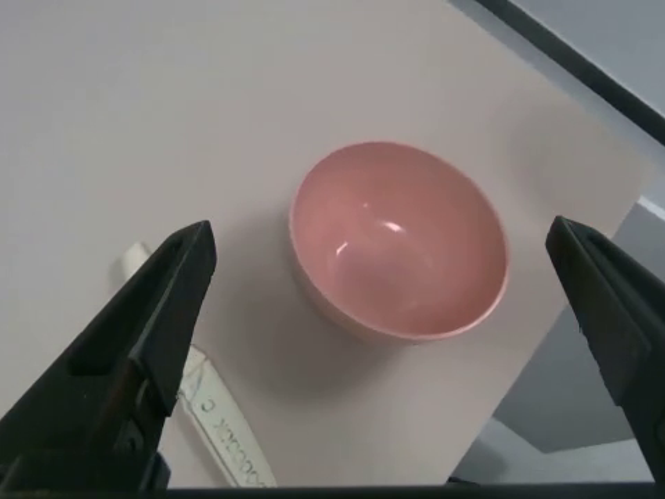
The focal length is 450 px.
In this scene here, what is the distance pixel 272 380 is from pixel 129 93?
0.27 metres

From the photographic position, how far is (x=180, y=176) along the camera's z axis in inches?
13.49

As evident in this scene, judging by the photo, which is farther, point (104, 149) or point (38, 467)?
point (104, 149)

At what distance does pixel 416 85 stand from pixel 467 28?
0.474 ft

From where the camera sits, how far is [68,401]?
71 mm

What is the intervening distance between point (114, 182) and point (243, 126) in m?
0.11

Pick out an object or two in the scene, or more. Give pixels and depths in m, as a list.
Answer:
- round pink bowl (398, 239): 0.329 m

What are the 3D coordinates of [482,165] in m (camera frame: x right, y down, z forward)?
(0.136, -0.076, 0.406)

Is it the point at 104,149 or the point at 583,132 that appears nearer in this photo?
the point at 104,149

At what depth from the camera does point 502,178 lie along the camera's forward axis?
40.1 cm

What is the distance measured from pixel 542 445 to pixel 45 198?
1033mm

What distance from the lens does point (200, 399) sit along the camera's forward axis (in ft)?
0.85

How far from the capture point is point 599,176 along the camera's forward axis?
0.43m

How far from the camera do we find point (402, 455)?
26.5 centimetres

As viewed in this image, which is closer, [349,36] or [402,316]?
[402,316]

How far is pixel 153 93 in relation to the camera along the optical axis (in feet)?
1.26

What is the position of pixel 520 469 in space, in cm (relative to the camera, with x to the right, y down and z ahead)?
(41.7, 48.9, 97.9)

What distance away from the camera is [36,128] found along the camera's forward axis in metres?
0.34
